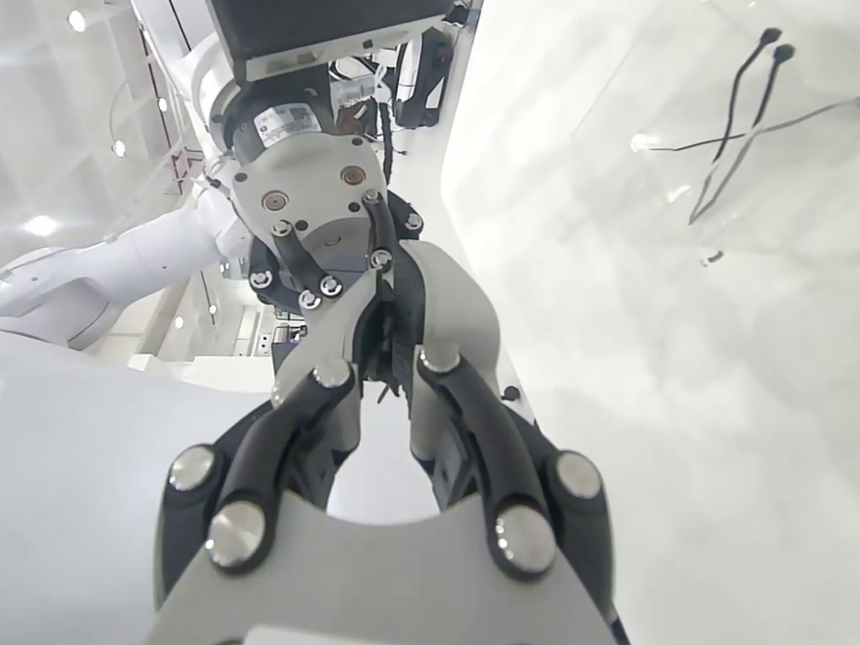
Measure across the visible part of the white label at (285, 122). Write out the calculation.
Real size ≈ 3.0 cm
Opposite edges: (257, 131), (314, 114)
Size in the image = sqrt((314 - 257)^2 + (131 - 114)^2) = 59 px
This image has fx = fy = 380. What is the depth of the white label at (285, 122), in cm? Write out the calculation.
Depth = focal length * real size / size in the image = 380 * 3.0 / 59 = 19.3 cm
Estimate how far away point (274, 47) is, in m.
0.093
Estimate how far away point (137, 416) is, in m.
0.375
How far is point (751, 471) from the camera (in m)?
0.169
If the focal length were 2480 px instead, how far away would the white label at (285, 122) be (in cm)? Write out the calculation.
Depth = focal length * real size / size in the image = 2480 * 3.0 / 59 = 126.1 cm
